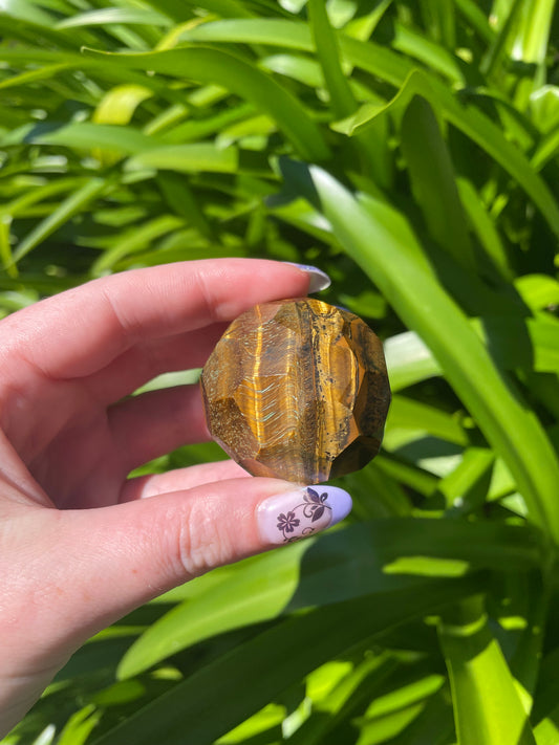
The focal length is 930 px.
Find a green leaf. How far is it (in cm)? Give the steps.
Location: (326, 578)
Opposite edges: (122, 660), (534, 534)
Apparent size = sqrt((534 - 122)**2 + (660 - 534)**2) = 431 px
Actual size ~ 11.8 cm
Distance from the camera = focal length * actual size / apparent size = 930 * 11.8 / 431 = 25.5 cm
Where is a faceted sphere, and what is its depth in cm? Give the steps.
Location: (298, 392)
Opposite edges: (212, 352), (382, 430)
Apparent size = sqrt((382 - 212)**2 + (430 - 352)**2) = 187 px
Actual size ~ 4.4 cm
Distance from the camera = focal length * actual size / apparent size = 930 * 4.4 / 187 = 21.9 cm
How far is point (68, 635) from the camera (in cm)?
20.3
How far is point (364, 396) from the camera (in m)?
0.218
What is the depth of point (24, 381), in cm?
25.1
